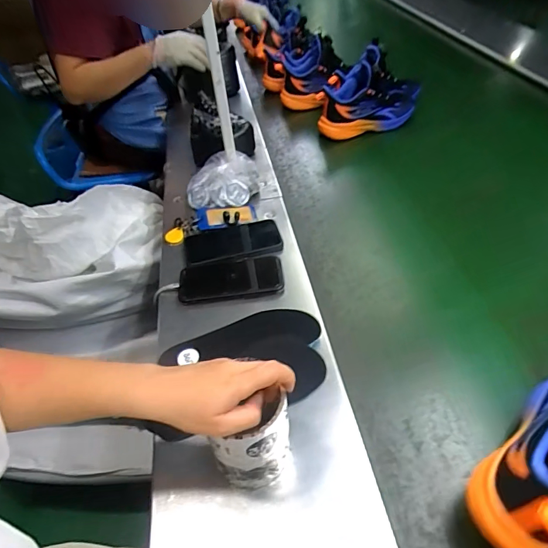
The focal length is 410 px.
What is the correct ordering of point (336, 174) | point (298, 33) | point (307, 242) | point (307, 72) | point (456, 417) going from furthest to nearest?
point (298, 33)
point (307, 72)
point (336, 174)
point (307, 242)
point (456, 417)

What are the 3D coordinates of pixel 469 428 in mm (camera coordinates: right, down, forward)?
(235, 185, 488)

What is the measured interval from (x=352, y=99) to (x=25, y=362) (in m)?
0.890

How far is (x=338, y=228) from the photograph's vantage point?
765 millimetres

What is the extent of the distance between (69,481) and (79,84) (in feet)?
3.184

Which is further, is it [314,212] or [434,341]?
[314,212]

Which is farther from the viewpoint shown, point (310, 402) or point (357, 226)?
point (357, 226)

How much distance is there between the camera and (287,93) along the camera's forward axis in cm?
115.2

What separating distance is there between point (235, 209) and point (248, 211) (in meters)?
0.027

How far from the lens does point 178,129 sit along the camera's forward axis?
1229mm

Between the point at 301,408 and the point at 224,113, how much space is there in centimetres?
58.1

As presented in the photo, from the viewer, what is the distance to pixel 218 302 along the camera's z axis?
0.630 metres

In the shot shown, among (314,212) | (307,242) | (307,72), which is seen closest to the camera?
(307,242)

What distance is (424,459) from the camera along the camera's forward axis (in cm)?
45.9

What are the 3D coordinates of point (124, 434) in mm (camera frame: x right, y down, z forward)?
(-358, 384, 978)

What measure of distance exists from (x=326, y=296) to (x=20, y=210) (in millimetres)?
630

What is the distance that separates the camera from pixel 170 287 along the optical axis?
0.660 m

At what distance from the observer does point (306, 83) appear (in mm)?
1130

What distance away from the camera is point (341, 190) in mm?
855

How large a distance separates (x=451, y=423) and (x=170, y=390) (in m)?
0.343

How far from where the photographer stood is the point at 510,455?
0.362 metres

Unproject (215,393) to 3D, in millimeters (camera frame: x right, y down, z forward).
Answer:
(-49, 100, 339)

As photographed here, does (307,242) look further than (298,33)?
No
